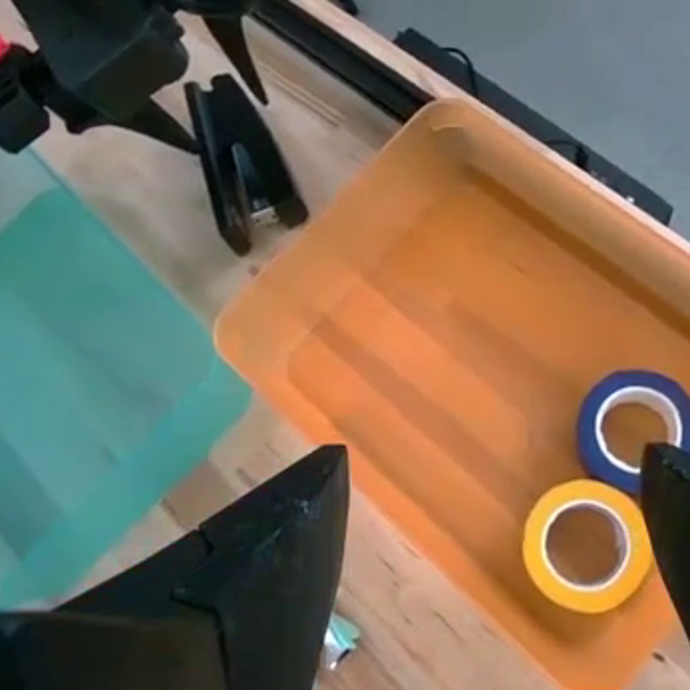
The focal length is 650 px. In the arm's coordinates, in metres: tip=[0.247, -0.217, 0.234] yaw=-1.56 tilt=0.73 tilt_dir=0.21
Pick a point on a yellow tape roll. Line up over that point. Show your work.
Yellow tape roll: at (585, 541)
Spot straight below the gripper: (544, 551)
Offset right in the picture ≈ 0.020 m
Offset up in the picture ≈ 0.006 m
Picture right, in the arm's axes = (cos(yaw), sin(yaw)) = (cos(-1.56), sin(-1.56)) = (0.011, -1.000)
Picture up, in the arm's axes = (-sin(yaw), cos(yaw)) = (1.000, 0.011)
Move = offset right · picture right + offset up · picture up = 0.020 · (0.011, -1.000) + 0.006 · (1.000, 0.011) = (0.006, -0.020) m
Goal = tip + move = (0.247, -0.217) + (0.006, -0.020) = (0.253, -0.237) m
Length of the move = √(0.006² + (-0.020)²) = 0.021 m
Lined up to begin with (within 0.02 m)? 0.021 ≥ 0.02, so no
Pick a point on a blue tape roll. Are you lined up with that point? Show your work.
Blue tape roll: at (635, 422)
Spot straight below the gripper: (544, 551)
Offset right in the picture ≈ 0.051 m
Offset up in the picture ≈ 0.067 m
Picture right, in the arm's axes = (cos(yaw), sin(yaw)) = (cos(-1.56), sin(-1.56)) = (0.011, -1.000)
Picture up, in the arm's axes = (-sin(yaw), cos(yaw)) = (1.000, 0.011)
Move = offset right · picture right + offset up · picture up = 0.051 · (0.011, -1.000) + 0.067 · (1.000, 0.011) = (0.068, -0.050) m
Goal = tip + move = (0.247, -0.217) + (0.068, -0.050) = (0.315, -0.267) m
Length of the move = √(0.068² + (-0.050)²) = 0.084 m
Lined up (within 0.02 m)? 0.084 ≥ 0.02, so no
